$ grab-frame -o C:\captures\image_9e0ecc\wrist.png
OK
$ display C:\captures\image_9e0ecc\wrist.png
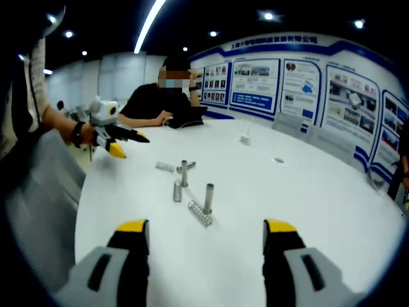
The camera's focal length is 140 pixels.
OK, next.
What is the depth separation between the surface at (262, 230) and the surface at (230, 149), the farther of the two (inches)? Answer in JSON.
{"result_in": 12}

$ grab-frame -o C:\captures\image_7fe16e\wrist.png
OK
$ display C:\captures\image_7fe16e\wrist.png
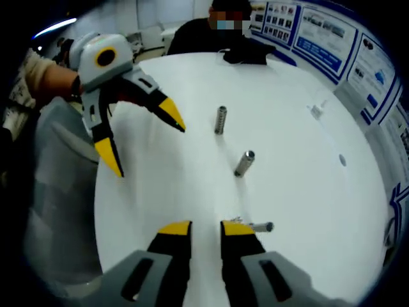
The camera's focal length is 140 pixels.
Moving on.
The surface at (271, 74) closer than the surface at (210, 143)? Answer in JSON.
{"result": false}

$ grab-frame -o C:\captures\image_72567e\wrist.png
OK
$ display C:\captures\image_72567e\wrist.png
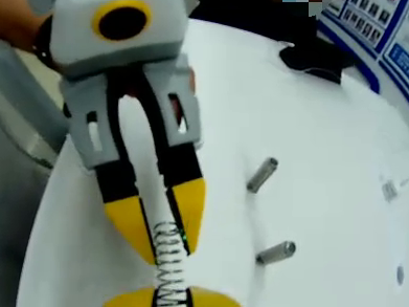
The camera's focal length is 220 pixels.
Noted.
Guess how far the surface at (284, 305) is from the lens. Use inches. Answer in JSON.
{"result_in": 7}

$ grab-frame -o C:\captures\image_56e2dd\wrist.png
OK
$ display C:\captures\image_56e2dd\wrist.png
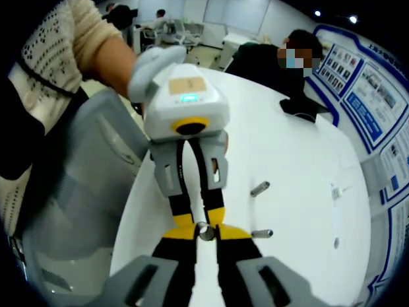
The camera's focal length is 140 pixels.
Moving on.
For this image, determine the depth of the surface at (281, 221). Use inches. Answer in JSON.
{"result_in": 10}

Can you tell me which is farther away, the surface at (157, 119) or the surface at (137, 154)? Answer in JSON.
{"result": "surface at (137, 154)"}

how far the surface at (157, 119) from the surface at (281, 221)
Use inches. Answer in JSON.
{"result_in": 12}

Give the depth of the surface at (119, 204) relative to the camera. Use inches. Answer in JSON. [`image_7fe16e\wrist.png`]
{"result_in": 7}

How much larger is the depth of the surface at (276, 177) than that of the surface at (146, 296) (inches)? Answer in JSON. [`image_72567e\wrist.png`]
{"result_in": 8}

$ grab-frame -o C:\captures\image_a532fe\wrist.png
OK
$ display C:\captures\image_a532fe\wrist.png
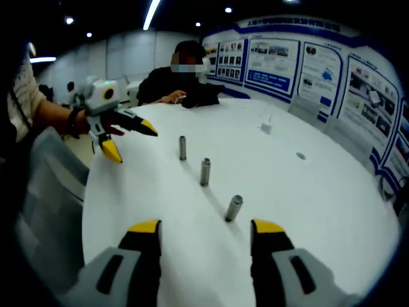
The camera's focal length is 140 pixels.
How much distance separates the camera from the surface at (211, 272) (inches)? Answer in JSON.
{"result_in": 5}

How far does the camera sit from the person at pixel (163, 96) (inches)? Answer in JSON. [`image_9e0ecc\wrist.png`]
{"result_in": 30}

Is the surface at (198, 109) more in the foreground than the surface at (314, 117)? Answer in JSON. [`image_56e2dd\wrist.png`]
{"result": true}

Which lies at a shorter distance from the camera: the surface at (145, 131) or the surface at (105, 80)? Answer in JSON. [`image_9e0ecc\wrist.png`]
{"result": "surface at (145, 131)"}

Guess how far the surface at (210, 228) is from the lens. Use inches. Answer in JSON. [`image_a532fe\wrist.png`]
{"result_in": 7}

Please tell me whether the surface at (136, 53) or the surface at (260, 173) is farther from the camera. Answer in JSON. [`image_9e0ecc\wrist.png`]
{"result": "surface at (136, 53)"}

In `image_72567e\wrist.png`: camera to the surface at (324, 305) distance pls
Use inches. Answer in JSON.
{"result_in": 8}

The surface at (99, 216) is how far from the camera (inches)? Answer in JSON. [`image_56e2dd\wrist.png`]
{"result_in": 8}

